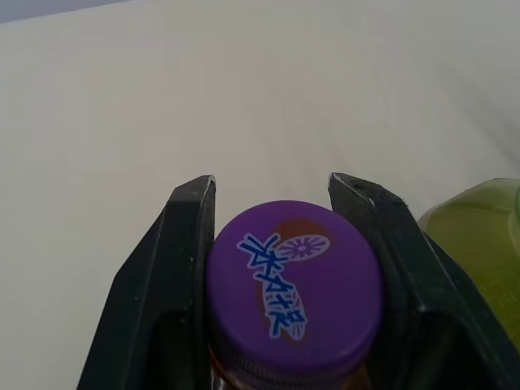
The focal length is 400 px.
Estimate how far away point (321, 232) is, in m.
0.072
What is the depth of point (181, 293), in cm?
5.8
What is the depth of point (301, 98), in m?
0.324
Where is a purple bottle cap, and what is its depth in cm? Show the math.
Location: (295, 289)
Edge pixels: (207, 295), (381, 295)
Apparent span = 381 - 207 = 174 px
True span ≈ 2.8 cm
Distance = focal length · true span / apparent span = 400 · 2.8 / 174 = 6.4 cm
